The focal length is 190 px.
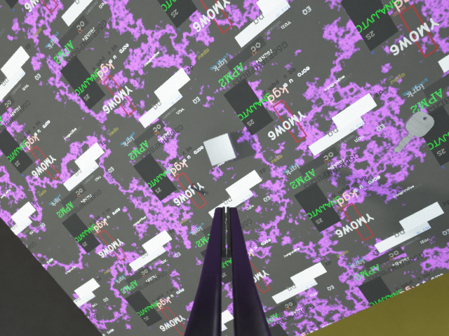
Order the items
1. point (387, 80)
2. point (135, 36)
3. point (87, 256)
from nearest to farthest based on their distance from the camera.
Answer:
point (387, 80), point (135, 36), point (87, 256)

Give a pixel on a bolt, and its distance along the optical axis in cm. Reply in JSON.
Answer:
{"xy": [195, 190], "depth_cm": 27.3}

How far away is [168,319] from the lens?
0.326 meters

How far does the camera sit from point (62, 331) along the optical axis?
402mm

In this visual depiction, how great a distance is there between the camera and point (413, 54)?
8.64 inches

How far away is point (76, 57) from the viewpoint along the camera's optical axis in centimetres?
26.3

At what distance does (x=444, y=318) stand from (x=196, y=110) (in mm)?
596

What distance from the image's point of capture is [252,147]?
25.9 cm

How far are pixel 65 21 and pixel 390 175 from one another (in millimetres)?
476

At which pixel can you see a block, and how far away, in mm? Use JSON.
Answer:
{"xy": [220, 149], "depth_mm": 231}

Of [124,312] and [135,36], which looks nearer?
[135,36]

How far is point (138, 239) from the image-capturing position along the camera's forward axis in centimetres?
30.5

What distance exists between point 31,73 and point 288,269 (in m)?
0.473

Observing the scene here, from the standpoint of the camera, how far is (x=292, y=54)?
0.233 m

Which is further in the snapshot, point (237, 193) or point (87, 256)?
point (87, 256)

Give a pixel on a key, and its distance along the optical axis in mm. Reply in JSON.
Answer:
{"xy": [415, 128], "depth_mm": 230}

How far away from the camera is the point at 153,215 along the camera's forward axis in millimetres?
294

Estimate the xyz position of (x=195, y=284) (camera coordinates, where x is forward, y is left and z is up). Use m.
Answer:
(0.308, 0.046, -0.189)

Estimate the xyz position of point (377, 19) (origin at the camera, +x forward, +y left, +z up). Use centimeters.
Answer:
(21.7, -17.5, 17.0)

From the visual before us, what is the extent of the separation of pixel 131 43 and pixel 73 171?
20.8 cm
